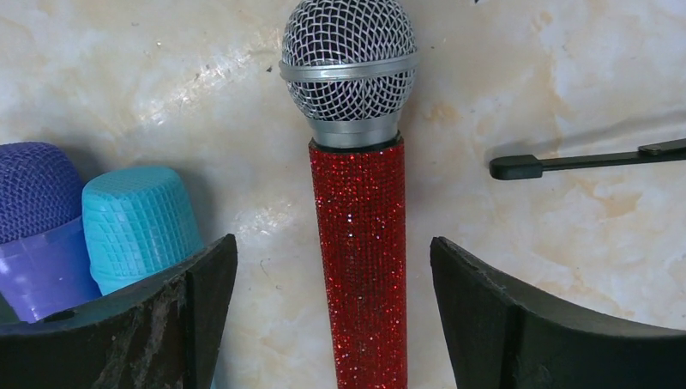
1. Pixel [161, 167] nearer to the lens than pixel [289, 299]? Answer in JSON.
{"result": true}
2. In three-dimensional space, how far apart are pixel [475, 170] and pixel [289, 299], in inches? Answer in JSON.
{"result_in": 4.8}
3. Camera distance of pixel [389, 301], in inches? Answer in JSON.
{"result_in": 6.4}
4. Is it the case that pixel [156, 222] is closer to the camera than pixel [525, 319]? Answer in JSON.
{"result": false}
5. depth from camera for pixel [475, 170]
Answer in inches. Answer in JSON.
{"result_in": 7.3}
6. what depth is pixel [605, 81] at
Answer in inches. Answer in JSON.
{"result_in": 6.7}
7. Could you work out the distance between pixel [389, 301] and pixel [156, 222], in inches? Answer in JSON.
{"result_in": 4.0}
